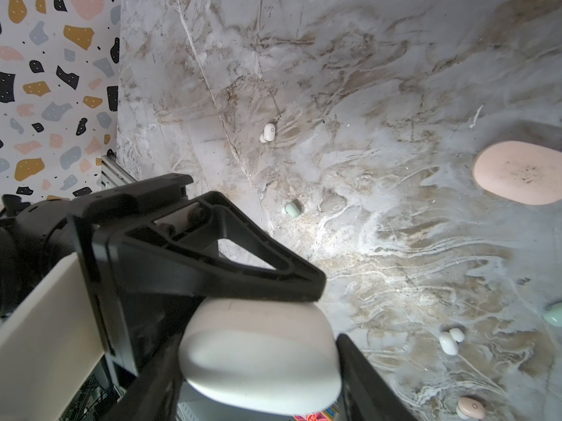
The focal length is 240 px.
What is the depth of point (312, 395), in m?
0.082
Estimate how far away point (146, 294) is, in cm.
11.0
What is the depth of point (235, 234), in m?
0.121
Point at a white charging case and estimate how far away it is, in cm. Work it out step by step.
Position in the image: (263, 344)
Endpoints: (178, 353), (339, 361)
Apparent size = sqrt((339 - 178)^2 + (361 - 353)^2) = 161 px
True size ≈ 5.6 cm
Distance = focal length * true size / apparent size = 240 * 5.6 / 161 = 8.3 cm
